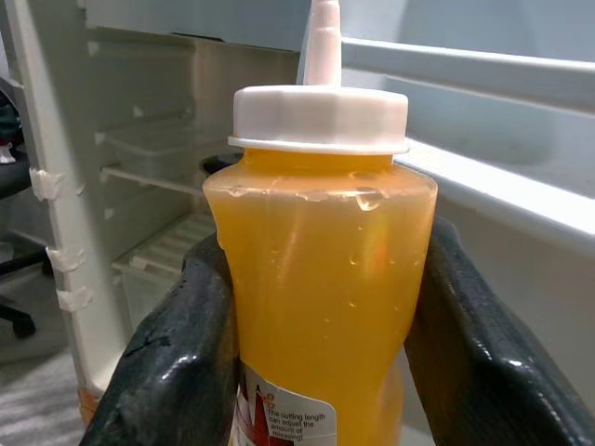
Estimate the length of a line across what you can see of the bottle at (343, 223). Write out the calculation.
True size ≈ 3.9 cm
Opposite edges: (217, 223), (430, 223)
Size in pixels = 430 - 217 = 213 px
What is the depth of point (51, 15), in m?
0.46
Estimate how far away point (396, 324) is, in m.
0.07
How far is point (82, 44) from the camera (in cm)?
50.4
